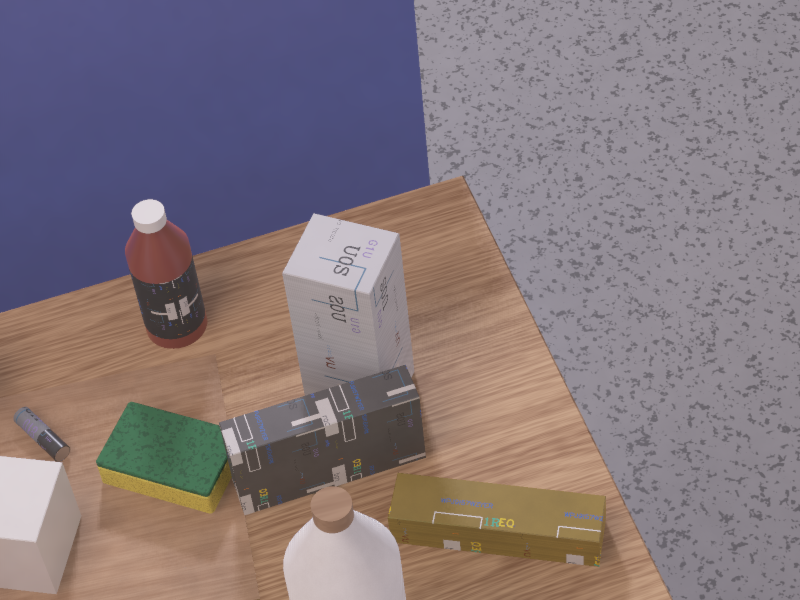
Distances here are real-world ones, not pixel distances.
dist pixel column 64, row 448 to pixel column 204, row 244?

0.5 m

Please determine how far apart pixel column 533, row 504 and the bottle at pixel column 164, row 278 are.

0.4 m

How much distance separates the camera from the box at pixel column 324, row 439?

1.8 m

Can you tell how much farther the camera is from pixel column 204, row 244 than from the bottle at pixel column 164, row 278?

0.4 m

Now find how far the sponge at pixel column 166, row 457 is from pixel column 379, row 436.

0.2 m

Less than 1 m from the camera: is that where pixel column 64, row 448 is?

no

